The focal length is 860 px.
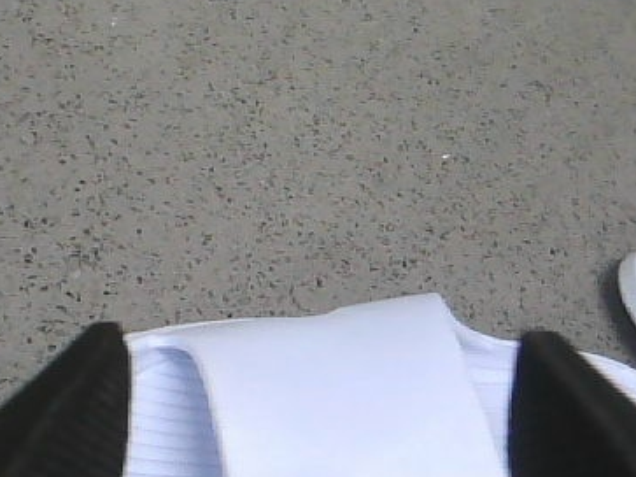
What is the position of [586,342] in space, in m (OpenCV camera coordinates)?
(0.113, 0.044, 0.373)

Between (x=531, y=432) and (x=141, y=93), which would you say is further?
(x=141, y=93)

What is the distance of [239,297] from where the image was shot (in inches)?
12.30

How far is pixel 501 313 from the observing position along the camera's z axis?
36.2cm

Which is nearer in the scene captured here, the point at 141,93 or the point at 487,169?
the point at 141,93

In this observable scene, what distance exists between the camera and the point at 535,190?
1.387 feet

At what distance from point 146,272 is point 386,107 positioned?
0.16 m

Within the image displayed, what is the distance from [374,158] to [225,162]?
2.92 inches

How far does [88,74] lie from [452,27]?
22.5 centimetres

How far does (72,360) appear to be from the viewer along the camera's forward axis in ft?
0.33

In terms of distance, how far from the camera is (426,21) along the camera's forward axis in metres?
0.48

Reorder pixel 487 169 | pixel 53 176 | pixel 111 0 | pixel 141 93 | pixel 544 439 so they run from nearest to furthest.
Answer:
pixel 544 439 < pixel 53 176 < pixel 141 93 < pixel 111 0 < pixel 487 169

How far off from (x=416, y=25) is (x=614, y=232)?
152 mm

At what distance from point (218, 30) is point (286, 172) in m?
0.09

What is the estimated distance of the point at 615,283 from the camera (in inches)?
15.97

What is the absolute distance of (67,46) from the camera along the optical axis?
1.151 ft

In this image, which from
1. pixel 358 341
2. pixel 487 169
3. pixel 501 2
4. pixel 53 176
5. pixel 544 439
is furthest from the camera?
pixel 501 2

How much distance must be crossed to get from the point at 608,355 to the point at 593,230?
0.07 meters

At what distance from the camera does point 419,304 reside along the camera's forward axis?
27.8 centimetres

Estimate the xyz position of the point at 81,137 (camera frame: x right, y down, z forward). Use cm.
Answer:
(-8.9, -3.8, 32.6)

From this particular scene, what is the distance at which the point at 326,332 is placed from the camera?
0.865ft

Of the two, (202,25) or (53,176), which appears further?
(202,25)

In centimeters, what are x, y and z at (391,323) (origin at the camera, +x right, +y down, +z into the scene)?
(2.3, 2.6, 26.9)
